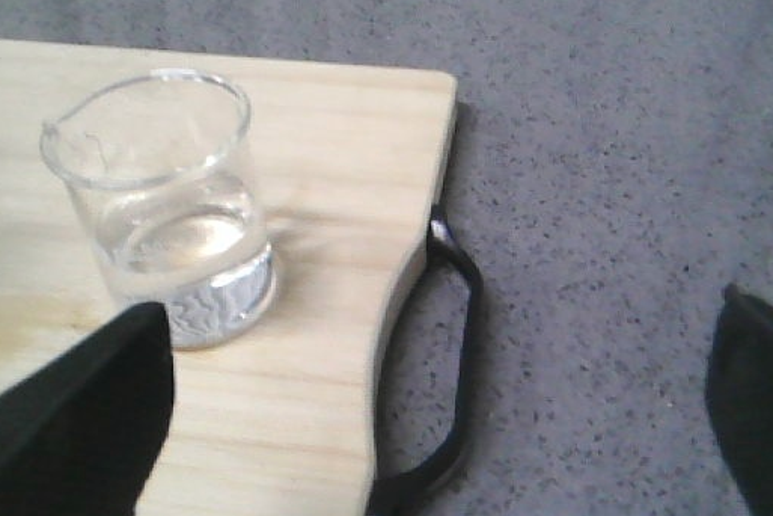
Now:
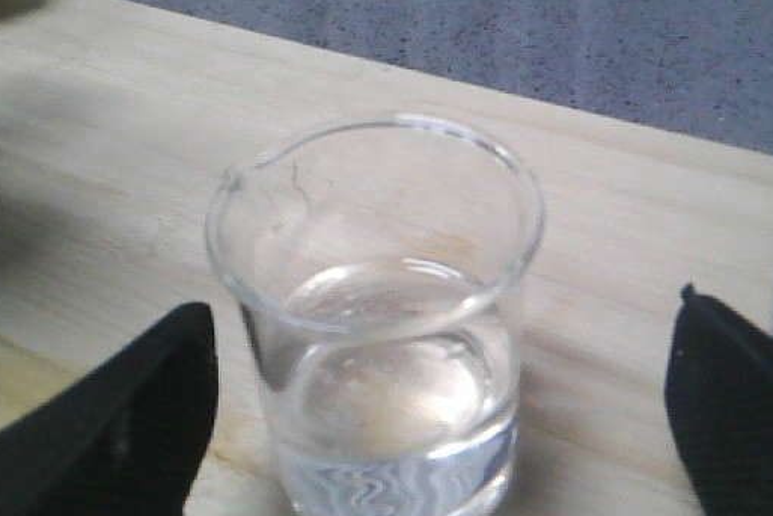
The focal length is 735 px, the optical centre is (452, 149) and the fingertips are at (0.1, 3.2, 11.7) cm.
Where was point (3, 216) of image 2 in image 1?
out of view
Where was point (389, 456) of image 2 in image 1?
[190, 285]
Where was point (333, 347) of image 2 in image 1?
[145, 230]
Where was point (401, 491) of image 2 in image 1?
[203, 306]
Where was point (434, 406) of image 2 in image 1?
[213, 248]
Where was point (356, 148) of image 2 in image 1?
[125, 102]
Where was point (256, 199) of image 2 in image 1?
[70, 140]
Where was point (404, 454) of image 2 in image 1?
[200, 282]
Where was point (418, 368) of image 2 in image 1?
[200, 234]
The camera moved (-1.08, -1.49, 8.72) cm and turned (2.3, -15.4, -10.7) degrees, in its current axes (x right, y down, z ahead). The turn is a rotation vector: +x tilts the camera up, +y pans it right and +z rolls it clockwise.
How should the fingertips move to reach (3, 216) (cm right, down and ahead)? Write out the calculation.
Match in image 1: out of view, so can't triangulate
Depth by eye ≈ 19.7 cm
Right of the camera = (x - centre x) * depth / focal length = (3 - 452) * 19.7 / 735 = -12.0 cm
Down from the camera = (y - centre y) * depth / focal length = (216 - 149) * 19.7 / 735 = 1.8 cm
From the fingertips = (right, down, depth) - fingertips = (-12.0, 1.8, 19.7) - (0.1, 3.2, 11.7) = (-12.1, -1.4, 8.0) cm
Between the fingers? no
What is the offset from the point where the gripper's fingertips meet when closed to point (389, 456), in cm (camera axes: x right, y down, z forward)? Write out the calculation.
Match in image 1: (190, 285)
Lens distortion: small
Without the rotation = (190, 285) rotated by (-2.3, 15.4, 10.7) degrees = (374, 276)
Parallax in y = 276 - 456 = -180 px
Pixels from centre = 276 - 149 = 127 px
Depth = (focal length * move down - pixels from centre * move ahead) / parallax = (735 * (-1.49) - 127 * 8.72) / (-180) = (-1095.15 - 1107.44) / (-180) = -2202.59 / (-180) = 12.2 cm
Right of the camera = (x - centre x) * depth / focal length = (389 - 452) * 12.2 / 735 = -1.0 cm
Down from the camera = (y - centre y) * depth / focal length = (456 - 149) * 12.2 / 735 = 5.1 cm
From the fingertips = (right, down, depth) - fingertips = (-1.0, 5.1, 12.2) - (0.1, 3.2, 11.7) = (-1.1, 1.9, 0.5) cm
Between the fingers? no
